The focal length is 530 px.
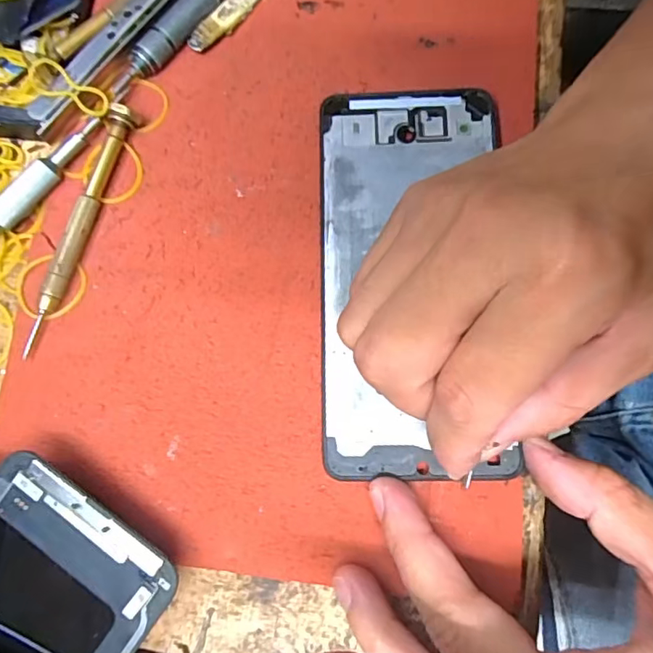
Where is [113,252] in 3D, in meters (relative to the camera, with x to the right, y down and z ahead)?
(-0.089, -0.031, 0.221)

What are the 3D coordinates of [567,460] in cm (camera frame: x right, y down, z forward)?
(8.2, 4.5, 18.0)

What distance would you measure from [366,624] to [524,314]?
11.1 centimetres

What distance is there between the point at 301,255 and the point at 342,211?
24mm

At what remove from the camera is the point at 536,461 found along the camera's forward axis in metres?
0.183

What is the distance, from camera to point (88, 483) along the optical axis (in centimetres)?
20.2

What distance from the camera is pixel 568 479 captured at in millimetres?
177

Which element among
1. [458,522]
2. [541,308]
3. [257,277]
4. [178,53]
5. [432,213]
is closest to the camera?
[541,308]

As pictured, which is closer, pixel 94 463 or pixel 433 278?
pixel 433 278

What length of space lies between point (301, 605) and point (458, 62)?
0.230 meters

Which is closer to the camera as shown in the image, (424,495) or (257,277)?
(424,495)

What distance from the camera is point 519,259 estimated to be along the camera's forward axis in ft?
0.454

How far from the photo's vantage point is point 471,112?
221mm

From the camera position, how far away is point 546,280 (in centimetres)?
13.2

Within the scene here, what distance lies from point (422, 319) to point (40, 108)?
0.619 feet

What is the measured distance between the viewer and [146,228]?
0.223m

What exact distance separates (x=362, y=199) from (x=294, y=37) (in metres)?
0.089

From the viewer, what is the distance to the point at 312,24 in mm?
242

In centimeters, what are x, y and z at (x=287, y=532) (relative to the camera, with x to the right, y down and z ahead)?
(-1.4, 7.5, 19.4)

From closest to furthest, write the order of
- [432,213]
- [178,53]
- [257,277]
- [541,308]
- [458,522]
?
[541,308] → [432,213] → [458,522] → [257,277] → [178,53]

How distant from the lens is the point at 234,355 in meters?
0.209

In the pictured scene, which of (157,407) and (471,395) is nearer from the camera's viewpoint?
(471,395)

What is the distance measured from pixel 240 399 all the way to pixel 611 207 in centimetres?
14.0
